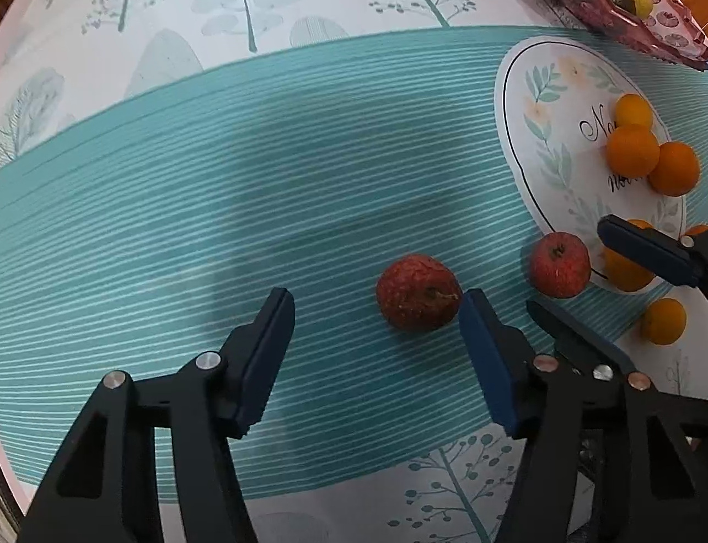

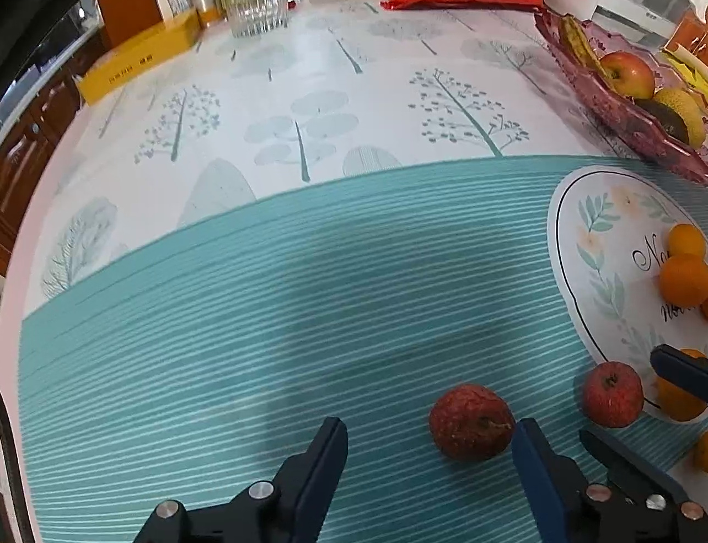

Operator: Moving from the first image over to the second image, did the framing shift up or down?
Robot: Up
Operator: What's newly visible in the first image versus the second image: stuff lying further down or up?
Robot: Down
